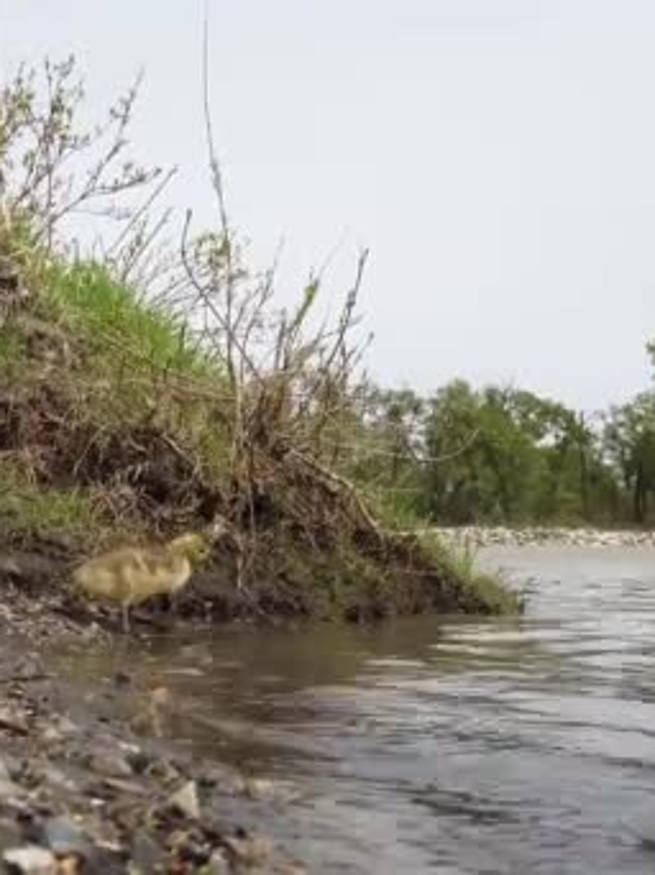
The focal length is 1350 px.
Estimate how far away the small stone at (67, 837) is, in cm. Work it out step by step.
Opposite edges: (42, 838), (92, 838)
True span ≈ 9.4 cm
Span in pixels = 92 - 42 = 50 px
Depth = focal length × true span / span in pixels = 1350 × 9.4 / 50 = 253.8 cm
